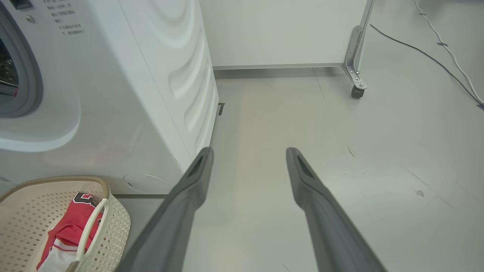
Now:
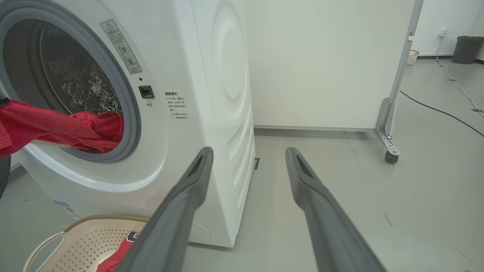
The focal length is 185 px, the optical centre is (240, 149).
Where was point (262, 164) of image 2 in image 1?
[227, 109]
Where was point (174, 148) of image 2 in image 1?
[85, 82]
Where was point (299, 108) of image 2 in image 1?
[263, 41]
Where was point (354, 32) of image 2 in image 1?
out of view
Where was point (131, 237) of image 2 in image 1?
[78, 198]
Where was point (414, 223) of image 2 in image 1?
[374, 154]
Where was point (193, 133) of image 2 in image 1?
[101, 55]
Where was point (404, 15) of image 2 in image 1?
out of view
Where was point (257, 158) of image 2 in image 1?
[221, 103]
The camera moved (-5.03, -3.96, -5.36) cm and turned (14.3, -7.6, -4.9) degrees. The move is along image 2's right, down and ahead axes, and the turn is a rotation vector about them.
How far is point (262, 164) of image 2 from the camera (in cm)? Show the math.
Same point in image 1: (227, 109)
Lens distortion: small
With the camera's turn undone = (227, 109) rotated by (-14.3, 7.6, 4.9) degrees = (253, 156)
Shift in x = 253 - 262 = -9 px, too small to triangulate
Depth ≈ 87.9 cm
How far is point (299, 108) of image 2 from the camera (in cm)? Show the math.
Same point in image 1: (263, 41)
Lens distortion: small
With the camera's turn undone = (263, 41) rotated by (-14.3, 7.6, 4.9) degrees = (292, 97)
Shift in y = 97 - 108 = -11 px
Pixels from centre = 97 - 149 = -52 px
Depth = (focal length * move down - pixels from centre * move ahead) / shift = (185 * (-3.96) - (-52) * (-5.36)) / (-11) = (-732.6 - 278.72) / (-11) = -1011.32 / (-11) = 91.9 cm
